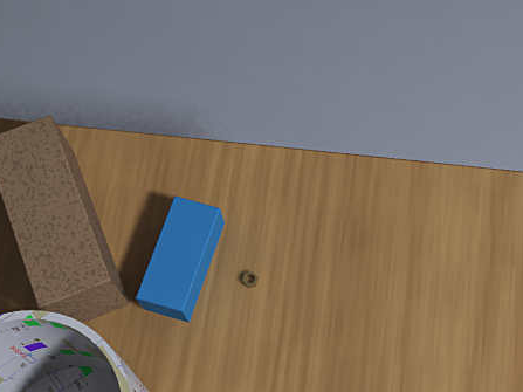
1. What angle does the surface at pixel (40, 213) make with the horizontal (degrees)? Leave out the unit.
0
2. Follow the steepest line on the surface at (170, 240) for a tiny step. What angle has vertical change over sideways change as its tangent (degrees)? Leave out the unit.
0
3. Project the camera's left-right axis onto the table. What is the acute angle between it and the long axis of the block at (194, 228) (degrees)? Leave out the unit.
72
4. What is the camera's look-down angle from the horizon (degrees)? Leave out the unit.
66
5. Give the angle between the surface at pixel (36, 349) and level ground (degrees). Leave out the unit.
88
